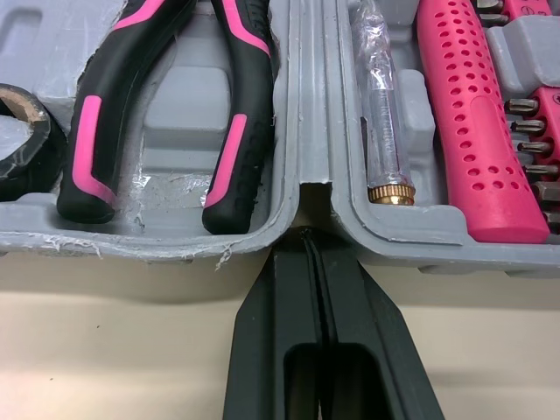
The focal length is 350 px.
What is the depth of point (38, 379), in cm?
8.6
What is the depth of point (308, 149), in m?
0.09
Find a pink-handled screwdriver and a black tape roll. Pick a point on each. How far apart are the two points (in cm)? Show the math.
Pink-handled screwdriver: at (465, 115), depth ~ 10.0 cm
Black tape roll: at (22, 131), depth ~ 9.4 cm
Difference across the image ~ 12.6 cm
Depth difference = 10.0 - 9.4 = 0.6 cm
Distance = sqrt(difference across the image**2 + depth difference**2) = sqrt(12.6**2 + 0.6**2) = 12.6 cm
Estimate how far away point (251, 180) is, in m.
0.09
